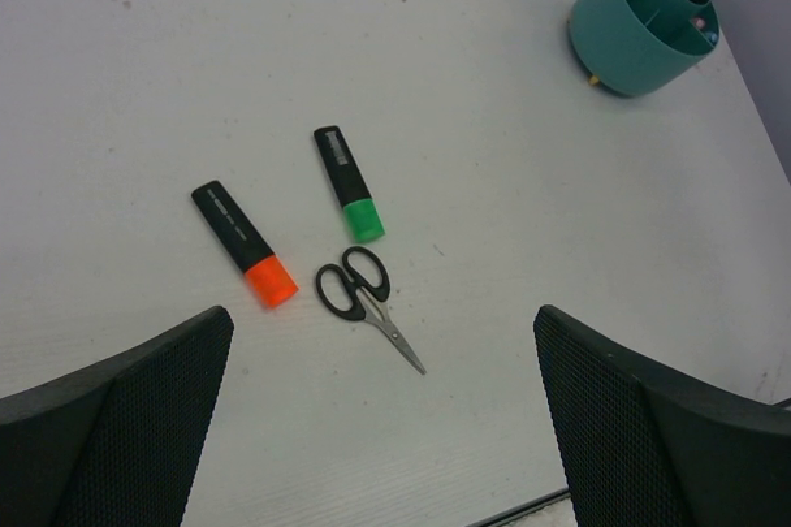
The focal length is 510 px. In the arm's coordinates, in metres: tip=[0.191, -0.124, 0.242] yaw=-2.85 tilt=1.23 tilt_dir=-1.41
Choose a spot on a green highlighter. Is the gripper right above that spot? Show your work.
Green highlighter: at (354, 199)
Where the gripper would land: (269, 404)
Gap right in the picture ~ 0.050 m
Gap up in the picture ~ 0.160 m
Picture right, in the arm's axes = (cos(yaw), sin(yaw)) = (cos(-2.85), sin(-2.85)) = (-0.958, -0.287)
Picture up, in the arm's axes = (-sin(yaw), cos(yaw)) = (0.287, -0.958)
Move = gap right * picture right + gap up * picture up = 0.050 * (-0.958, -0.287) + 0.160 * (0.287, -0.958) = (-0.002, -0.168) m
Target = tip + move = (0.191, -0.124) + (-0.002, -0.168) = (0.189, -0.292) m
Distance to move = sqrt((-0.002)**2 + (-0.168)**2) = 0.168 m
Lined up (within 0.02 m)? 0.168 >= 0.02, so no
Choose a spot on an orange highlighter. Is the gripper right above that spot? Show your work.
Orange highlighter: at (242, 240)
Where the gripper would land: (269, 404)
Gap right in the picture ~ -0.032 m
Gap up in the picture ~ 0.113 m
Picture right, in the arm's axes = (cos(yaw), sin(yaw)) = (cos(-2.85), sin(-2.85)) = (-0.958, -0.287)
Picture up, in the arm's axes = (-sin(yaw), cos(yaw)) = (0.287, -0.958)
Move = gap right * picture right + gap up * picture up = -0.032 * (-0.958, -0.287) + 0.113 * (0.287, -0.958) = (0.063, -0.099) m
Target = tip + move = (0.191, -0.124) + (0.063, -0.099) = (0.254, -0.223) m
Distance to move = sqrt(0.063**2 + (-0.099)**2) = 0.117 m
Lined up (within 0.02 m)? 0.117 >= 0.02, so no
